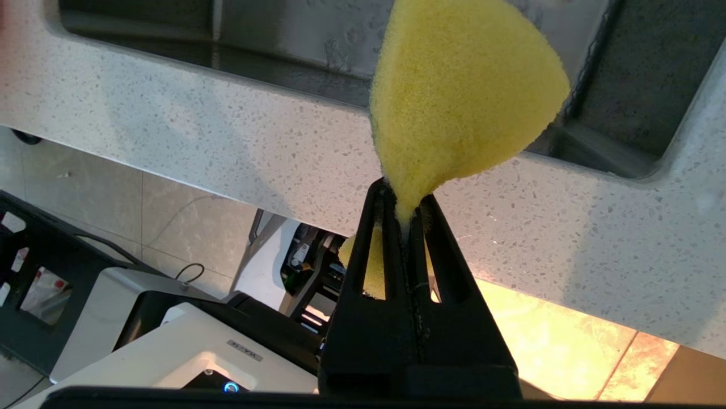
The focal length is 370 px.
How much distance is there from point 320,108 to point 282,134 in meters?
0.040

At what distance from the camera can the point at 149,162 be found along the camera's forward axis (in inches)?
13.41

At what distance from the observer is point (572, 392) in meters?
1.220

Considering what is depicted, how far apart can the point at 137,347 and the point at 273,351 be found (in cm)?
14.2

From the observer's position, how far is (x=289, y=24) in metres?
0.488

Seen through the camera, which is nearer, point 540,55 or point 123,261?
point 540,55

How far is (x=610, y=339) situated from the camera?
1153mm

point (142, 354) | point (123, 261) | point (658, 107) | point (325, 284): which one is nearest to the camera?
point (658, 107)

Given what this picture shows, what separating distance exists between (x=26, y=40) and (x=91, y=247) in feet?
0.731

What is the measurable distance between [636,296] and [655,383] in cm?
124.9

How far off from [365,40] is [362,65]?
0.031 meters

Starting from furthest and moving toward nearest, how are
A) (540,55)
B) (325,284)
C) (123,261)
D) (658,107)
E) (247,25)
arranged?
(325,284), (247,25), (123,261), (658,107), (540,55)

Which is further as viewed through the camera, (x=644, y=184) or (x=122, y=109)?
(x=122, y=109)

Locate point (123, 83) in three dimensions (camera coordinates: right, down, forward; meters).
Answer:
(-0.213, -0.107, 0.323)

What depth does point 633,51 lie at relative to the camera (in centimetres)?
32.3

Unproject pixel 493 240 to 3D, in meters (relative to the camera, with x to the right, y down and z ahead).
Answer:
(0.099, 0.027, 0.277)

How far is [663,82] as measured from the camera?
0.871 ft

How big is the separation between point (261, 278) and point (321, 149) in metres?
0.937

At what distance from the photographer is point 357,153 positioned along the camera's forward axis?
11.18 inches

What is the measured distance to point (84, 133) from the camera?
0.350 meters

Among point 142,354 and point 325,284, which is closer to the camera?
point 142,354

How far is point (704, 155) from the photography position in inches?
8.94

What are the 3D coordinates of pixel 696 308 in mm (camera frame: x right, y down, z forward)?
(236, 74, 254)
